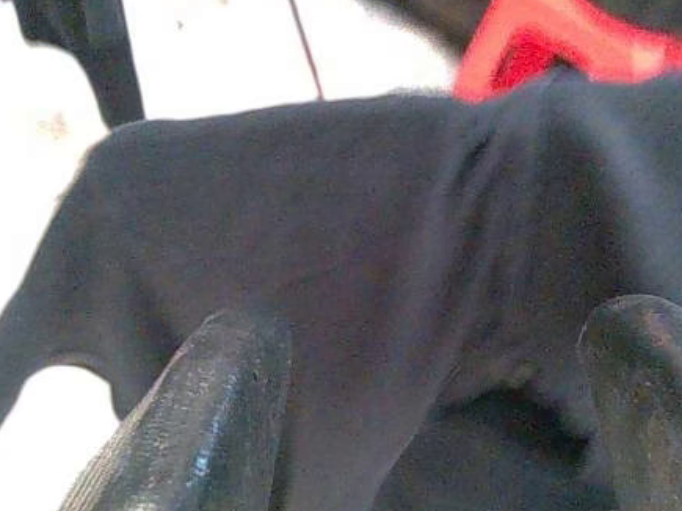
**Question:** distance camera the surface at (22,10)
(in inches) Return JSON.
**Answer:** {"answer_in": 36}

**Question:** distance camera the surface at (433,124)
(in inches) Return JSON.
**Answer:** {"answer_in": 7}

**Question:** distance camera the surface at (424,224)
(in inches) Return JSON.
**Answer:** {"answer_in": 7}

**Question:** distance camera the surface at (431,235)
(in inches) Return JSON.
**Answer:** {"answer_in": 7}

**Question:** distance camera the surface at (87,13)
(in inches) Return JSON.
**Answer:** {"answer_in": 32}

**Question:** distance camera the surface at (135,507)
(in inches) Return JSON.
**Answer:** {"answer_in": 2}

